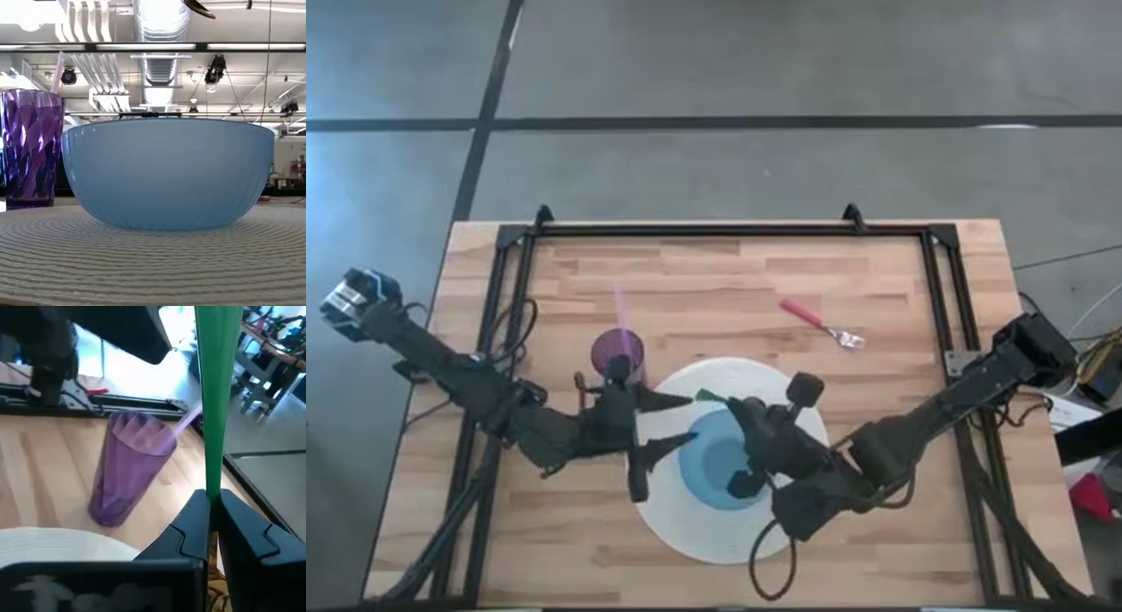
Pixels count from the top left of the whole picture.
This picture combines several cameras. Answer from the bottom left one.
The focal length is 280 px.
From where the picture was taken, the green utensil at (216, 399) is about 8.6 cm away.
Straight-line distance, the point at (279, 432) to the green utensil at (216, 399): 381.5 cm.
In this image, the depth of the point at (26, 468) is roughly 44.3 cm.
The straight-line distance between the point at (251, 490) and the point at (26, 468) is 44.8 cm.
